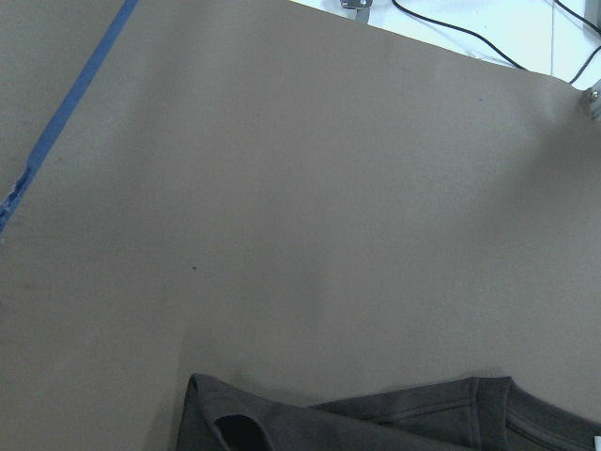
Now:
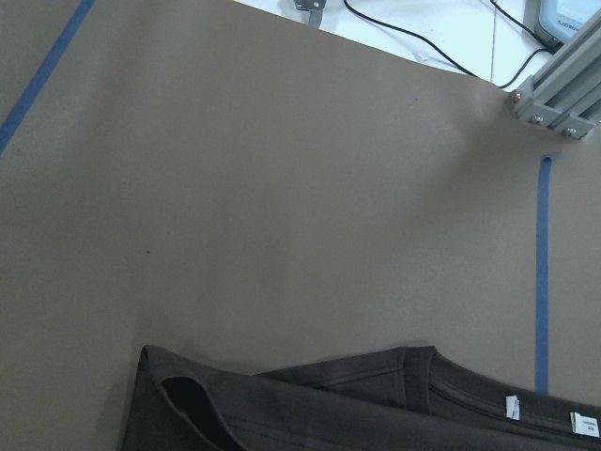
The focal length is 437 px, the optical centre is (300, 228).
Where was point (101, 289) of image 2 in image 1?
[145, 309]
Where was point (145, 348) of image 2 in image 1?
[193, 376]
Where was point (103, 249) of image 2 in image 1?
[147, 265]
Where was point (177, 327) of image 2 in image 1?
[225, 351]
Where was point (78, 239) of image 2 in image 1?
[121, 253]
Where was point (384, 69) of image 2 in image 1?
[444, 67]
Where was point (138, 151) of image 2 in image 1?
[183, 159]
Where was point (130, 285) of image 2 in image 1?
[176, 304]
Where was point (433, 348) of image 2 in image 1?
[509, 379]
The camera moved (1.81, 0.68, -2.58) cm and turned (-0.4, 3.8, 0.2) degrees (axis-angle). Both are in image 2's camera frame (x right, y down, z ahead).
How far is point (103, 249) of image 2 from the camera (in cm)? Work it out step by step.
Match in image 1: (147, 265)
Lens distortion: small
With the camera's turn undone = (147, 265) rotated by (0.4, -3.8, -0.2) degrees = (114, 263)
Parallax in y = 263 - 249 = 14 px
Pixels from centre = 263 - 228 = 35 px
Depth = (focal length × move down - pixels from centre × move ahead) / parallax = (437 × 0.68 - 35 × (-2.58)) / 14 = (297.16 - (-90.3)) / 14 = 387.46 / 14 = 27.7 cm
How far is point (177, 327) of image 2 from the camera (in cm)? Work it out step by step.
Match in image 1: (225, 351)
Lens distortion: small
With the camera's turn undone = (225, 351) rotated by (0.4, -3.8, -0.2) degrees = (195, 350)
Parallax in y = 350 - 327 = 23 px
Pixels from centre = 350 - 228 = 122 px
Depth = (focal length × move down - pixels from centre × move ahead) / parallax = (437 × 0.68 - 122 × (-2.58)) / 23 = (297.16 - (-314.76)) / 23 = 611.92 / 23 = 26.6 cm
